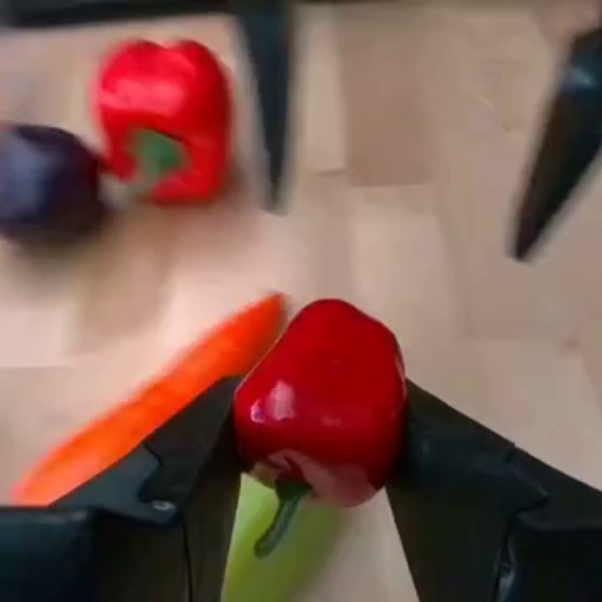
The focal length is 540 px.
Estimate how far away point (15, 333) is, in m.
0.269
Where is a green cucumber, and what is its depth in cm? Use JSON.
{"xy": [306, 537], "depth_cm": 17.0}
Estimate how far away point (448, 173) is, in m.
0.300
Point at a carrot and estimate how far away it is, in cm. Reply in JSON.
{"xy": [229, 350], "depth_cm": 22.2}
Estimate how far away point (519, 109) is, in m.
0.323
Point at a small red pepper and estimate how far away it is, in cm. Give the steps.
Position in the image: (321, 393)
Opposite edges: (237, 437), (403, 408)
Size in the image = √((403 - 237)² + (437 - 408)²) = 169 px
Actual size ≈ 2.8 cm
Depth = focal length × actual size / size in the image = 540 × 2.8 / 169 = 8.9 cm
